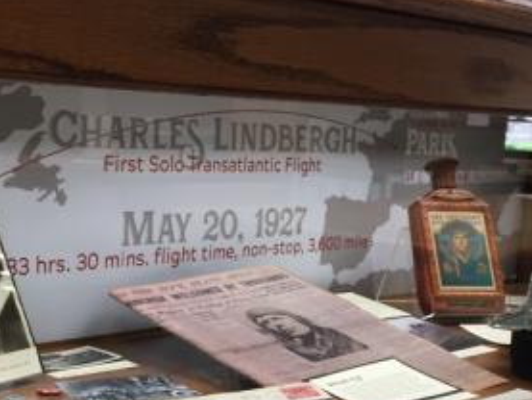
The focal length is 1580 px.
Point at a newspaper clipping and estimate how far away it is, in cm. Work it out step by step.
Position in the image: (289, 329)
Opposite edges: (116, 291), (500, 379)
Size in pixels = sqrt((500 - 116)^2 + (379 - 291)^2) = 394 px
True size: about 51.4 cm
Distance from the camera = focal length * true size / size in pixels = 1580 * 51.4 / 394 = 206.1 cm
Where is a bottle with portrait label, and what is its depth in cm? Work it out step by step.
Position in the image: (454, 249)
Opposite edges: (438, 160), (467, 316)
Size in pixels = sqrt((467 - 438)^2 + (316 - 160)^2) = 159 px
True size: about 22.7 cm
Distance from the camera = focal length * true size / size in pixels = 1580 * 22.7 / 159 = 225.6 cm
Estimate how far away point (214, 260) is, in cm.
230.7
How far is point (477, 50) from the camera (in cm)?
179.7
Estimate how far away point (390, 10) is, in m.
1.686
